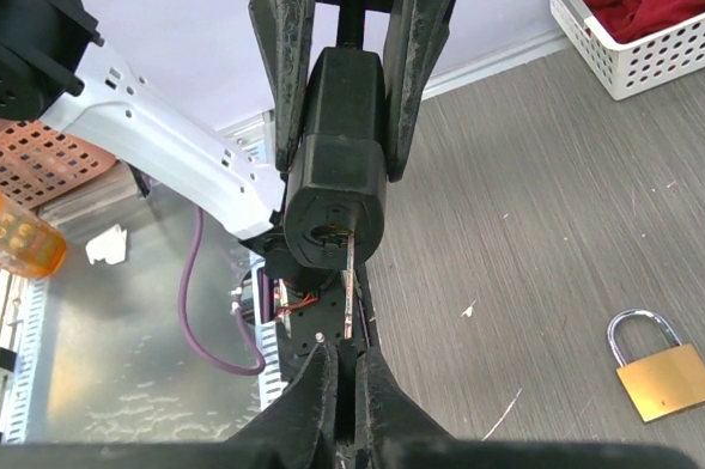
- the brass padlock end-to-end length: 0.100 metres
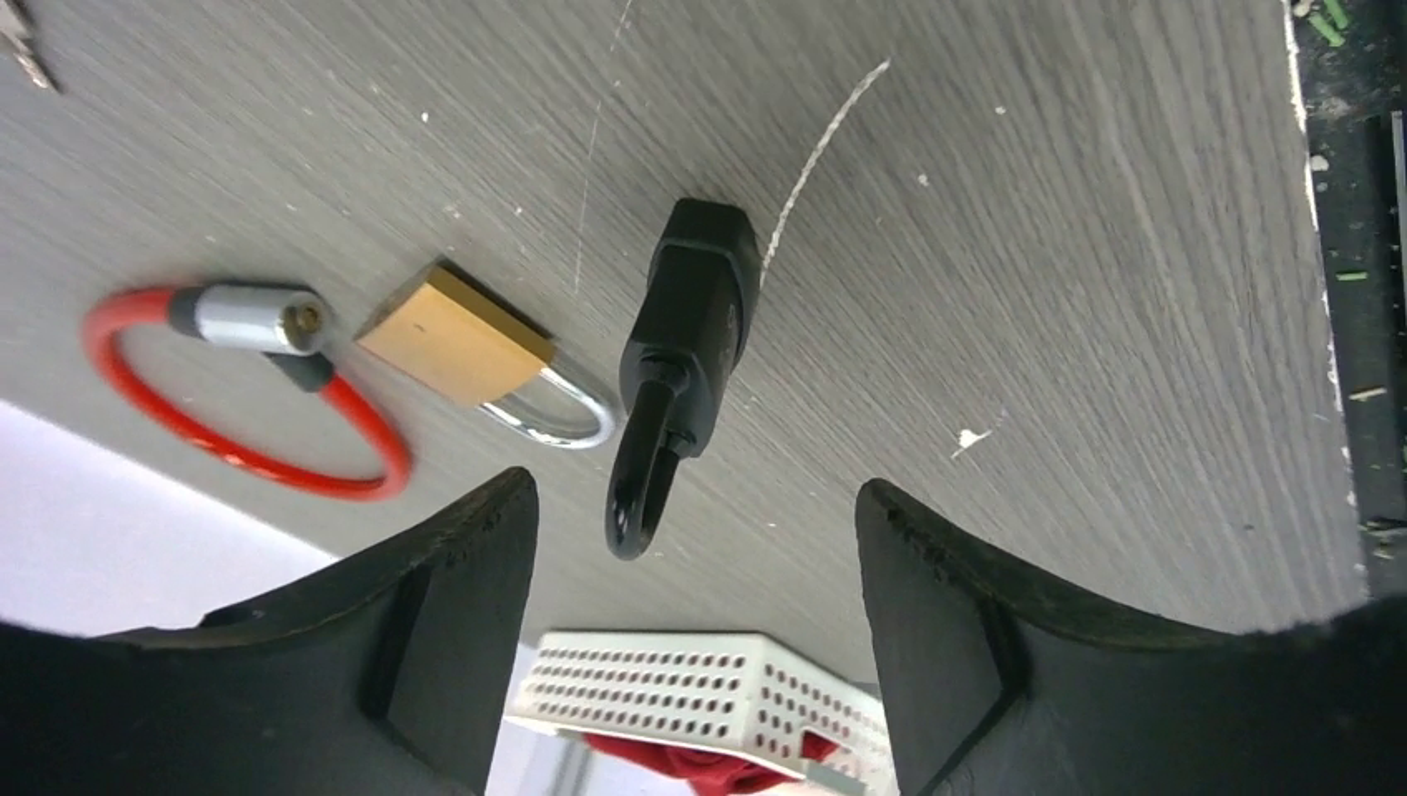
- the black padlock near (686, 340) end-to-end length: 0.092 metres
